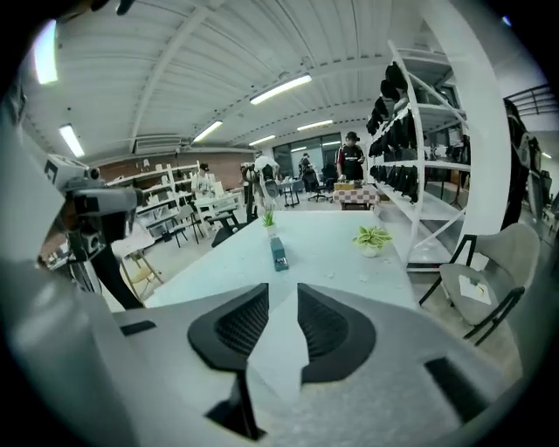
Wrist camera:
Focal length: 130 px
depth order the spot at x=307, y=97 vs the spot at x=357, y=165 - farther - The spot at x=307, y=97.
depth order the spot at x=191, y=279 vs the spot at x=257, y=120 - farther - The spot at x=257, y=120.
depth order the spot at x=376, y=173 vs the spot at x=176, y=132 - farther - The spot at x=176, y=132.
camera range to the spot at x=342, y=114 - 3.55 m.
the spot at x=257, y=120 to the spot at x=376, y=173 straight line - 3.70 m.
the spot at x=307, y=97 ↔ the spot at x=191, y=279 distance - 4.06 m.
